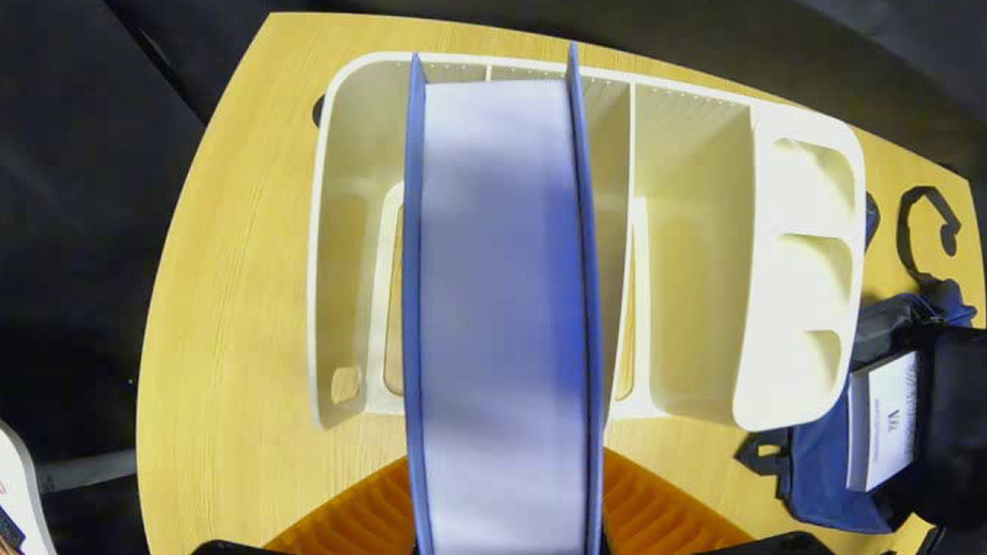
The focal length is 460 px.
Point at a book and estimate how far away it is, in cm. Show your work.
Location: (501, 364)
Opposite edges: (404, 397), (604, 391)
Span in pixels = sqrt((604 - 404)^2 + (397 - 391)^2) = 200 px
True span: about 4.2 cm
Depth = focal length * true span / span in pixels = 460 * 4.2 / 200 = 9.7 cm
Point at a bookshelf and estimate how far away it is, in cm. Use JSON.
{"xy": [692, 248], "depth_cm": 29.1}
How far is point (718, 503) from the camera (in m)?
0.312
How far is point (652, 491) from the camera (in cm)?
10.2
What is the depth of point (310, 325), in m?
0.187
